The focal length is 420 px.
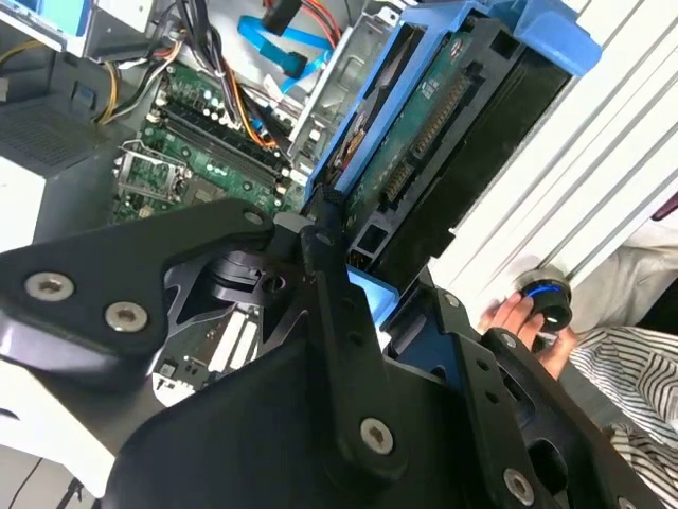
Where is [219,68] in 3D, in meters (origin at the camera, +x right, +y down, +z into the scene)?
(-0.101, -0.157, 0.358)

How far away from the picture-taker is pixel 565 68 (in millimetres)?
101

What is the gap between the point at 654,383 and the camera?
700 millimetres

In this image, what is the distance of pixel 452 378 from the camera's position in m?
0.10

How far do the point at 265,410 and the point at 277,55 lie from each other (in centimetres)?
22.4

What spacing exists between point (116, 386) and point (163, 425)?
13mm

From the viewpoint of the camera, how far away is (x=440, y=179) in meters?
0.12

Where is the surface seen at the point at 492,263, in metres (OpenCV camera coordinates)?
(0.190, 0.015, 0.516)

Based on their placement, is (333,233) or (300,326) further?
(333,233)

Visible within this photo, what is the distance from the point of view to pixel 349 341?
0.273ft

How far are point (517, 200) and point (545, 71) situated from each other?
0.40 m

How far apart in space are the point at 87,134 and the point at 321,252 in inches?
15.85

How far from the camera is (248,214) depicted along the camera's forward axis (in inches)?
4.50

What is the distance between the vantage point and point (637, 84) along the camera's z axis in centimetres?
40.7

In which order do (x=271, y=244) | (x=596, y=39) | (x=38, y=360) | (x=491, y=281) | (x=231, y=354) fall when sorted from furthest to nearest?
(x=491, y=281) → (x=231, y=354) → (x=596, y=39) → (x=271, y=244) → (x=38, y=360)

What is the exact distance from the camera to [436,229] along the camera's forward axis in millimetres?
126

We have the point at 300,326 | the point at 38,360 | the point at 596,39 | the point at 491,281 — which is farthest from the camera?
the point at 491,281

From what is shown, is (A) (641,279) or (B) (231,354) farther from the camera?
(A) (641,279)

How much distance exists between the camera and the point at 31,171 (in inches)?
12.93

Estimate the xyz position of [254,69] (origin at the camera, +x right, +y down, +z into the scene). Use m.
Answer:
(-0.085, -0.186, 0.428)

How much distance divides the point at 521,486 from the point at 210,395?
2.14 inches

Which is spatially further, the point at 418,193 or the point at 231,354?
the point at 231,354

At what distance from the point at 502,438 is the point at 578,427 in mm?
30
